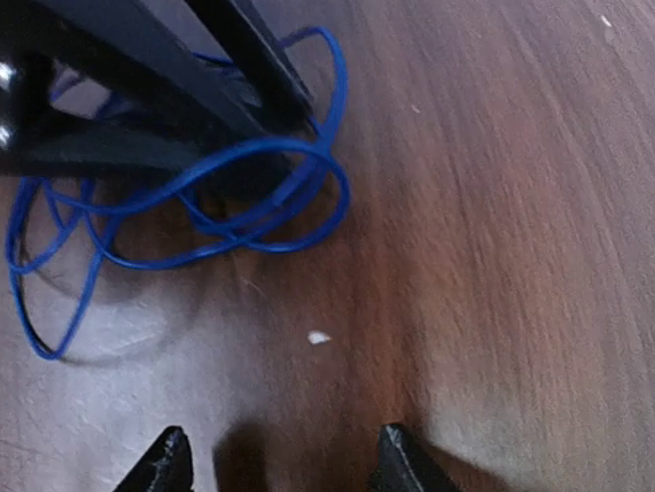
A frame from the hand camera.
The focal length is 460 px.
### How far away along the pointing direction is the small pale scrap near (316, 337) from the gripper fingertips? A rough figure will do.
About 1 in

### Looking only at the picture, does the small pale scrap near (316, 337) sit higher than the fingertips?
Yes

